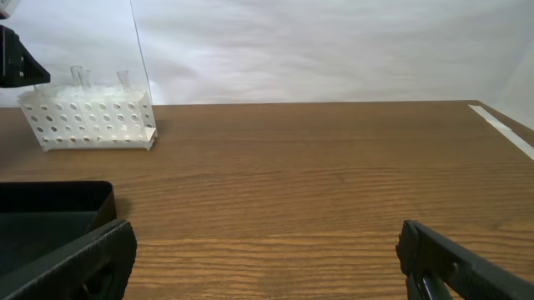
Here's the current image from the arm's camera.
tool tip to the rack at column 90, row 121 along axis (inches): 13.0
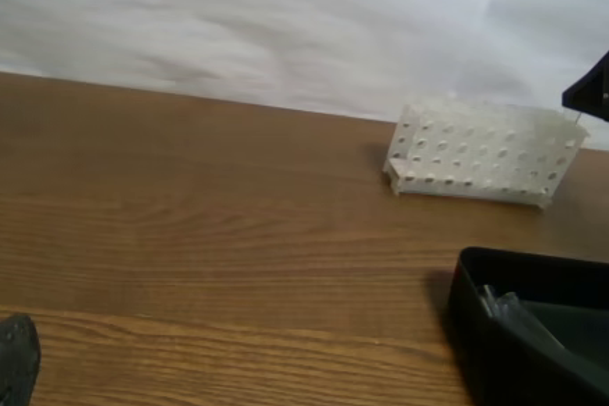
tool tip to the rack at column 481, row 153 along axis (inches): 14.6
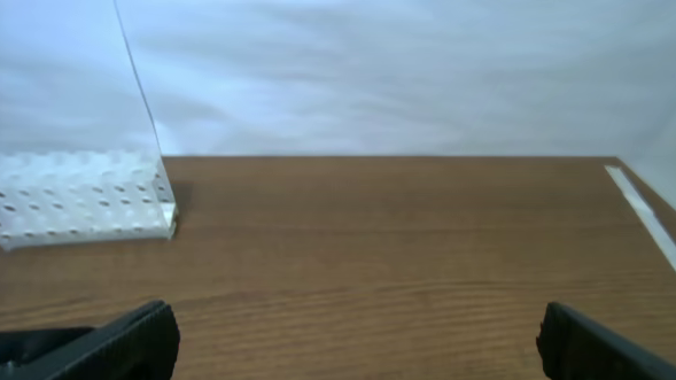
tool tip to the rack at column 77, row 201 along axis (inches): 10.9
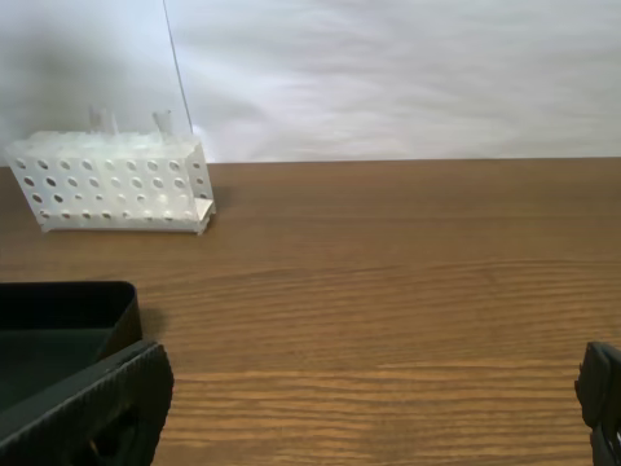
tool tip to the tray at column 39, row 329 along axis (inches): 7.3
